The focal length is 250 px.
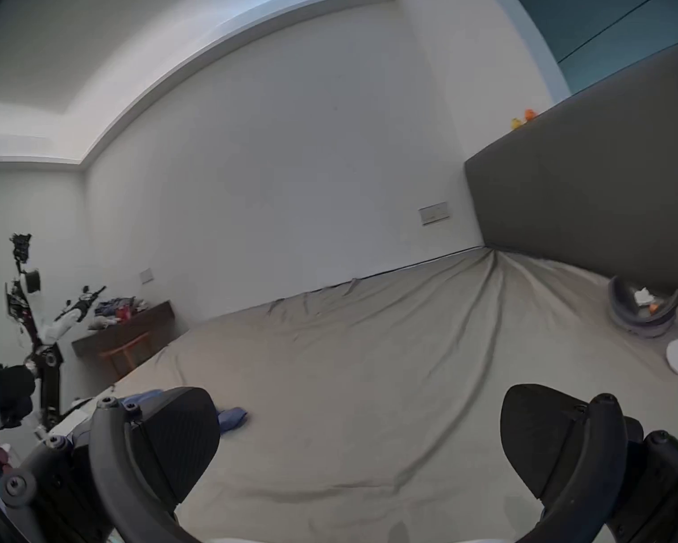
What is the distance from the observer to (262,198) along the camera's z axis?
1.475 meters

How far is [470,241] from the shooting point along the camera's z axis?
4.402 ft

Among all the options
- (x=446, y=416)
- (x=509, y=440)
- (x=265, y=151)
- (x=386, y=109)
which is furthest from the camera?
(x=265, y=151)

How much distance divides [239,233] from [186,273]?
565mm

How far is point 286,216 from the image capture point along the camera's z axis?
1476 millimetres

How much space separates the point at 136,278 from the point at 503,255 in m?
2.610

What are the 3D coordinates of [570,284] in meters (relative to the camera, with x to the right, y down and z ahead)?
(0.634, 0.039, 0.501)

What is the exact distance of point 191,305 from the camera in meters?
1.702

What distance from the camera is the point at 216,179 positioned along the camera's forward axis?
1.494 meters

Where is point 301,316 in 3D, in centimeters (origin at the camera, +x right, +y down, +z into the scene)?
(-16.6, 19.8, 110.1)

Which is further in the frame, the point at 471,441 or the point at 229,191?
the point at 229,191

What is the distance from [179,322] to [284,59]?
2057mm

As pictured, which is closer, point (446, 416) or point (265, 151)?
point (446, 416)

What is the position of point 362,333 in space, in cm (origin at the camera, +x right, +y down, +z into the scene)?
(6.9, 18.7, 74.6)

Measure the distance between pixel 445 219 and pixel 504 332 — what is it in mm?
1007

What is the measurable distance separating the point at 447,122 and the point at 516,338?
4.325 feet

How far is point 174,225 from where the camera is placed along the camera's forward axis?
5.260 feet

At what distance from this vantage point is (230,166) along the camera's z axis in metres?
1.465

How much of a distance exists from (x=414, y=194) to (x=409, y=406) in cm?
121.2

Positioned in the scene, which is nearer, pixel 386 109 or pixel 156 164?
pixel 386 109

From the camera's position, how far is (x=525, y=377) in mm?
320

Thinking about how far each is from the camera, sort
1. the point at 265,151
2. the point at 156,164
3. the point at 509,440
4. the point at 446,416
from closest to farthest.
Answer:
the point at 509,440, the point at 446,416, the point at 265,151, the point at 156,164

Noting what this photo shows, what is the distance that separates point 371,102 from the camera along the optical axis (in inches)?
49.94
